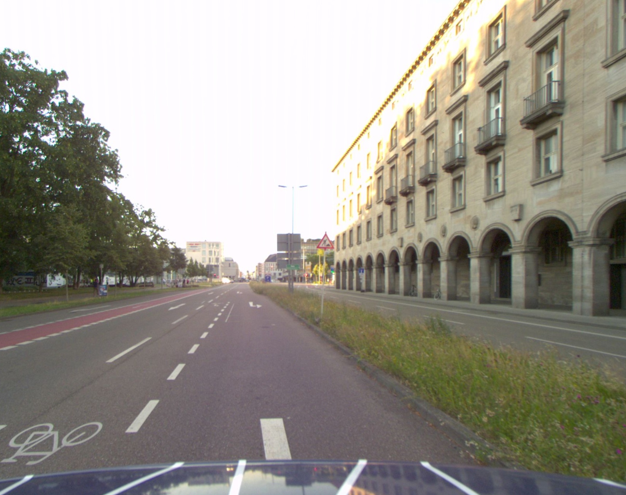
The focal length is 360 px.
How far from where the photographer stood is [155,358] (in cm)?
701

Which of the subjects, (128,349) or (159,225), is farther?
(159,225)

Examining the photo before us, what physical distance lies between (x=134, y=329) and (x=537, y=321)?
55.2 ft

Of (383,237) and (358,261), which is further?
(358,261)

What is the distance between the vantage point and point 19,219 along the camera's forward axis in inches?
840

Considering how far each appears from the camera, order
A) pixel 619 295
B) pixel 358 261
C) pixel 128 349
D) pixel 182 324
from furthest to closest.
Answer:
pixel 358 261 → pixel 619 295 → pixel 182 324 → pixel 128 349

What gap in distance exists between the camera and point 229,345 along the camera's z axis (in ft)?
27.9

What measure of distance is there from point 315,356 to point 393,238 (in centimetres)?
3182

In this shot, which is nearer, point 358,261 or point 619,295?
point 619,295

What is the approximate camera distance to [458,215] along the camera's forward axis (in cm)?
2745

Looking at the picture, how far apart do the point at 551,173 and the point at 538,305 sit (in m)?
7.80

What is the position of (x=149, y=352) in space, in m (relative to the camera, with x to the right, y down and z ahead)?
(-3.86, 2.45, 7.54)

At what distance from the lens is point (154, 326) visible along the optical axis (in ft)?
39.5

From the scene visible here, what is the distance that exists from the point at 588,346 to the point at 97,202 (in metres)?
31.0

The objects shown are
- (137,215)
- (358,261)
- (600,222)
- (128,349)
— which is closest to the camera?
(128,349)

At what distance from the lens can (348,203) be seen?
54785 mm

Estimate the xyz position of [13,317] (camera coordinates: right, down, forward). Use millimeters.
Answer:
(-13886, 3157, 13797)

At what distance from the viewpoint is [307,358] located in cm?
728

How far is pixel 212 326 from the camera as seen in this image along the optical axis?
1183 centimetres

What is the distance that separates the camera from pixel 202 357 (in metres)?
7.16

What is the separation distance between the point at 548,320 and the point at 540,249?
527cm

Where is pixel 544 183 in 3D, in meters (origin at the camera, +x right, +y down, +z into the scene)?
(10.83, -2.96, 20.42)

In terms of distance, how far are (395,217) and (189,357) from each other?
33.8m
